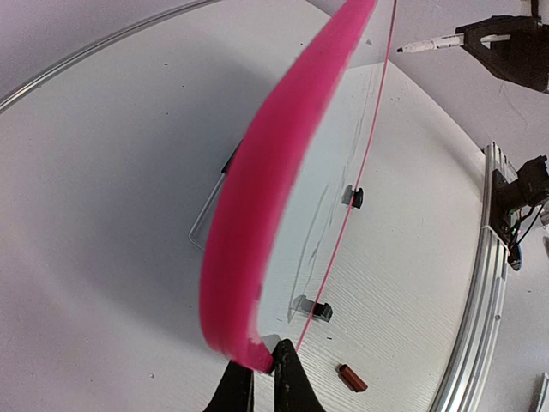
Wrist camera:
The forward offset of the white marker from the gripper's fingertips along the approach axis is sixteen centimetres.
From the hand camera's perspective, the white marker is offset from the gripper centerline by thirteen centimetres up.
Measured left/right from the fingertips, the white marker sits sixteen centimetres to the right.
